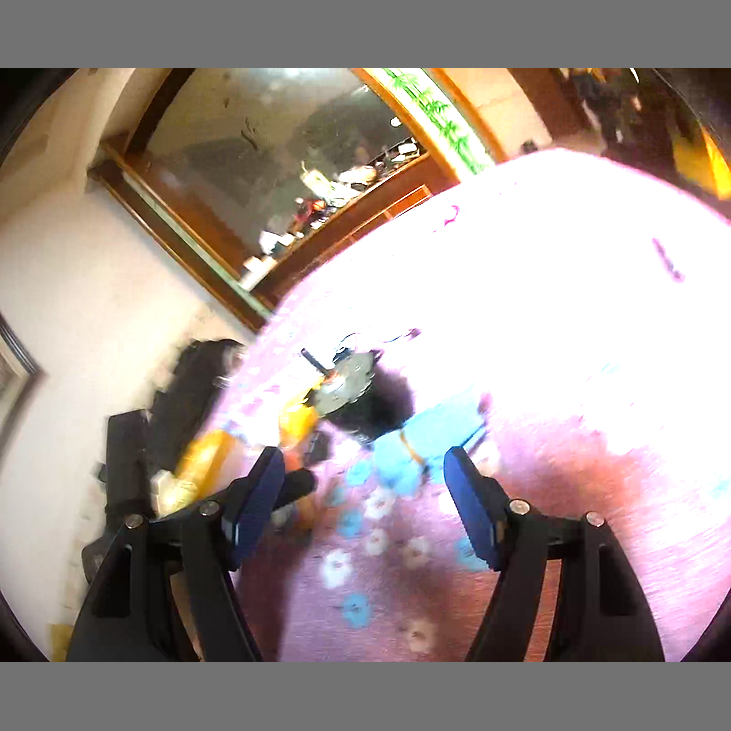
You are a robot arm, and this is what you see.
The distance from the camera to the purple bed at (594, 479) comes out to 0.096 meters.
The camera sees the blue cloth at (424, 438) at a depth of 0.155 meters.
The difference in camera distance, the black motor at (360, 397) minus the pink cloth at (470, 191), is -0.219 meters.
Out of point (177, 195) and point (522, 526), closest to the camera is point (522, 526).
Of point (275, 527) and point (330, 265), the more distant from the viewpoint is point (330, 265).
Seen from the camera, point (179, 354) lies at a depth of 1.490 meters.
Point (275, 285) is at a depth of 1.471 meters.
